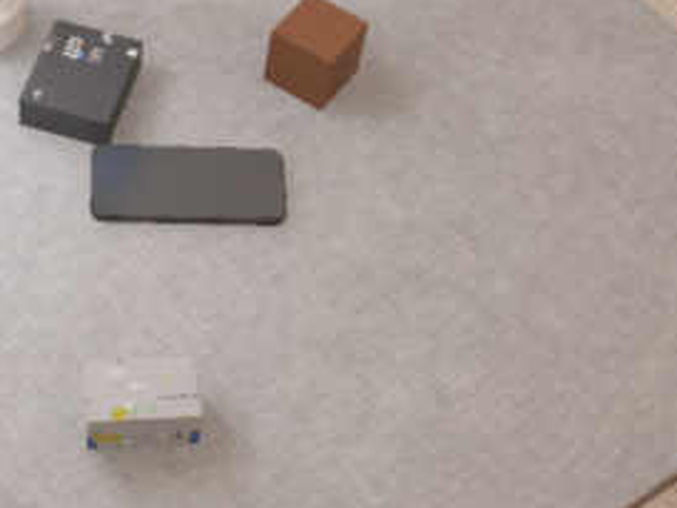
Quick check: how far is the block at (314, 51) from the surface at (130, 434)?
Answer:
Approximately 0.342 meters
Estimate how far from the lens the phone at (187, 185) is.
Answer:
Approximately 1.105 meters
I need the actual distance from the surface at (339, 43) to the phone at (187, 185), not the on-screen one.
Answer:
Approximately 0.159 meters
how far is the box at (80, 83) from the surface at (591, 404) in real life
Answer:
Approximately 0.436 meters
